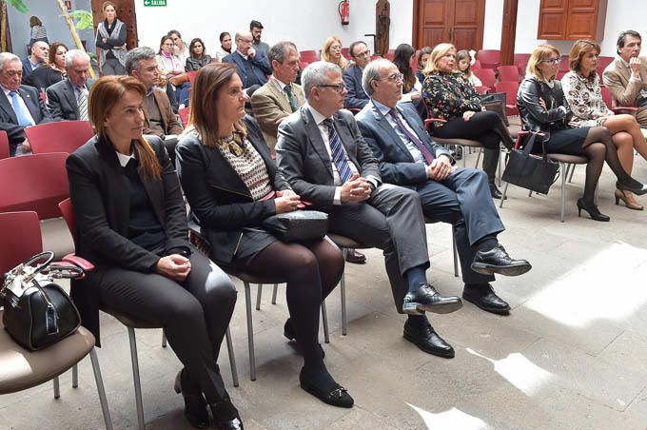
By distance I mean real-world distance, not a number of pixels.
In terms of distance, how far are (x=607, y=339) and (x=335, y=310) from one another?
1.33 metres

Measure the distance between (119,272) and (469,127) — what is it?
342 cm

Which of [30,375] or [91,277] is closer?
[30,375]

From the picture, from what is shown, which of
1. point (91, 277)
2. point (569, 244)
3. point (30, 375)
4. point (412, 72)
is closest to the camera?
point (30, 375)

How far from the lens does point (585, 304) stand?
3315mm

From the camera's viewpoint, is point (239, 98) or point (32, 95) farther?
point (32, 95)

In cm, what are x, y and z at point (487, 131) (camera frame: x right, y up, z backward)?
(132, 67, -499)

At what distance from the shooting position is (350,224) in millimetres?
2898

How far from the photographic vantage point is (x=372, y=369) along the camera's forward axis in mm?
2690

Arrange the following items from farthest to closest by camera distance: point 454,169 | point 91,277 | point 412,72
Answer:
1. point 412,72
2. point 454,169
3. point 91,277

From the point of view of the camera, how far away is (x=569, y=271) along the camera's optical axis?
3764 millimetres

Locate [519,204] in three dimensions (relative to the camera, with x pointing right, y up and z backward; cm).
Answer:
(164, 9, -519)

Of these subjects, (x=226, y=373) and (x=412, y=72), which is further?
(x=412, y=72)

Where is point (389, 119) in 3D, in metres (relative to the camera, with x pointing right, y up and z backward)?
(0.37, 0.53, -3.43)

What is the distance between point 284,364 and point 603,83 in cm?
475

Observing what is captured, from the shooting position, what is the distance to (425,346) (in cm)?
283

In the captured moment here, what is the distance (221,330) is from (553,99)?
11.9 ft

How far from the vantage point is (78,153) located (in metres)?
2.25

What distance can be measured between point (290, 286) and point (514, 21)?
374 inches

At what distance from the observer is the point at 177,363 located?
9.02 ft

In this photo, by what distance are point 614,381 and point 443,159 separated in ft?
4.53

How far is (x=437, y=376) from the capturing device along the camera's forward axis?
2636 millimetres

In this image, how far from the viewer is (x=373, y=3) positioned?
1254 cm
